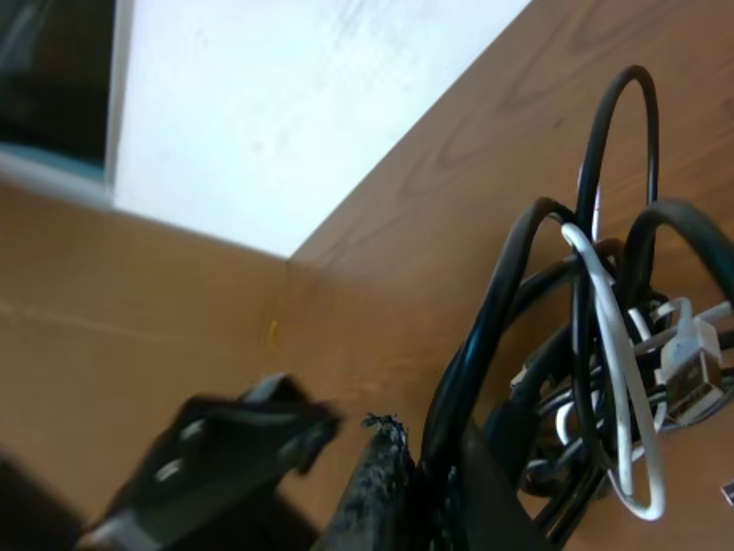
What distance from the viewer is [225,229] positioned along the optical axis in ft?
3.420

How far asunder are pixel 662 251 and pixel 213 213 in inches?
33.46

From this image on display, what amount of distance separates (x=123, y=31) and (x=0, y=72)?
0.336 m

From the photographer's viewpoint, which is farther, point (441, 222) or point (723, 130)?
point (441, 222)

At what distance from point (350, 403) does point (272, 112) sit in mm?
402

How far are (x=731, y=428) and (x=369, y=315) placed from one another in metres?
0.457

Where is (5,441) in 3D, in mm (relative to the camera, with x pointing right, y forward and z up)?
(-535, 809, -247)

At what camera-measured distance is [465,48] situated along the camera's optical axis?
1.887ft

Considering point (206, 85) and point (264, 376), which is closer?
point (206, 85)

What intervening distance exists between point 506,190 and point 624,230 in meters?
0.147

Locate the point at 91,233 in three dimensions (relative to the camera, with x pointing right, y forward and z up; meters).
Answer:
(-0.493, 0.970, 0.075)

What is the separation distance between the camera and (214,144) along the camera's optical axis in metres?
0.802

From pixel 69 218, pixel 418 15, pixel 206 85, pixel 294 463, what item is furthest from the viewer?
pixel 69 218

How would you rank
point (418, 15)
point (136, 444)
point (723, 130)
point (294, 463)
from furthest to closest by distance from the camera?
point (136, 444)
point (418, 15)
point (723, 130)
point (294, 463)

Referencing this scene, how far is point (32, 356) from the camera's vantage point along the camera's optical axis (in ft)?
2.820

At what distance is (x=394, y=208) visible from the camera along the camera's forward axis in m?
0.673

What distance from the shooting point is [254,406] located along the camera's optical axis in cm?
21.3

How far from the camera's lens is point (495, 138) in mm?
494

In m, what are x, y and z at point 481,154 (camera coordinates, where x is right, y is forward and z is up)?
(0.115, 0.511, 0.122)

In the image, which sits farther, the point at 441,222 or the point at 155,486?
the point at 441,222

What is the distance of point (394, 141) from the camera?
0.734m

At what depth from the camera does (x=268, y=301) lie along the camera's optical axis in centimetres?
108.8

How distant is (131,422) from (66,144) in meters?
0.507
